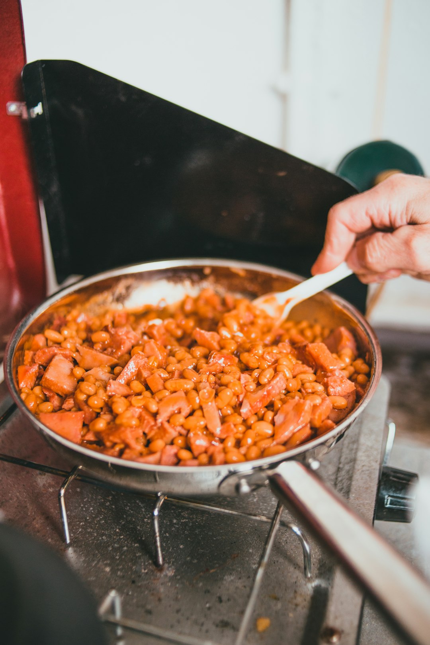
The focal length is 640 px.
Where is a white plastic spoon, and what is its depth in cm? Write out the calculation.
Pixel: (300, 293)
Edges: (260, 308), (348, 268)
Apparent size = √((348 − 260)² + (308 − 268)²) = 97 px
Real size ≈ 8.2 cm
Distance from the camera = focal length × real size / apparent size = 640 × 8.2 / 97 = 54.1 cm
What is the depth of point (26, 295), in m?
0.58
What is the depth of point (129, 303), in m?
0.58
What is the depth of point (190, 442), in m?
0.40
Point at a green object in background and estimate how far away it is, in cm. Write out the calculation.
Pixel: (376, 164)
Edges: (336, 170), (416, 157)
Apparent size = √((416 − 336)² + (170 − 157)²) = 81 px
Real size ≈ 8.2 cm
Distance from the camera = focal length × real size / apparent size = 640 × 8.2 / 81 = 64.8 cm
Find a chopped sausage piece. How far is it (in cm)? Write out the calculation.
Pixel: (262, 395)
Edges: (240, 413), (285, 377)
Apparent size = √((285 − 240)² + (413 − 377)²) = 58 px
Real size ≈ 3.9 cm
Distance from the camera = focal length × real size / apparent size = 640 × 3.9 / 58 = 43.0 cm
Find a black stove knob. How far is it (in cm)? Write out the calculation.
Pixel: (395, 495)
Edges: (393, 521), (397, 468)
Apparent size = √((397 − 393)² + (521 − 468)²) = 53 px
Real size ≈ 3.8 cm
Distance from the camera = focal length × real size / apparent size = 640 × 3.8 / 53 = 45.9 cm
